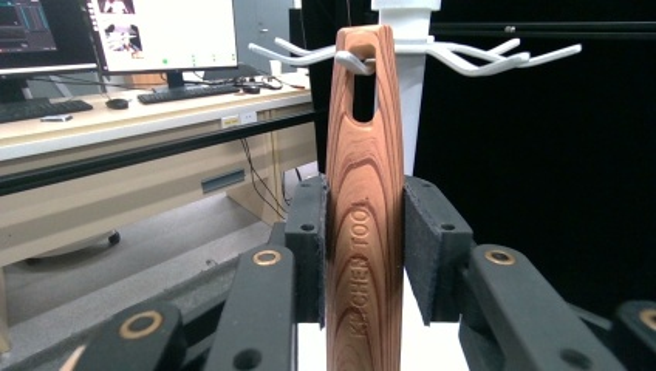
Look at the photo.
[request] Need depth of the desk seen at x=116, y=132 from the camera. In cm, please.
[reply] 122.4 cm
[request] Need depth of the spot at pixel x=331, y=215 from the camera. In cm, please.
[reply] 10.4 cm
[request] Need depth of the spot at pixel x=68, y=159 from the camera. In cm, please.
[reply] 115.8 cm
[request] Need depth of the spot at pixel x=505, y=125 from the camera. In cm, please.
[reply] 101.4 cm
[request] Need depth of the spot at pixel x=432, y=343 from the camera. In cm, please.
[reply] 48.6 cm
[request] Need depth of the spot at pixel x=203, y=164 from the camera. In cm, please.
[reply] 154.1 cm
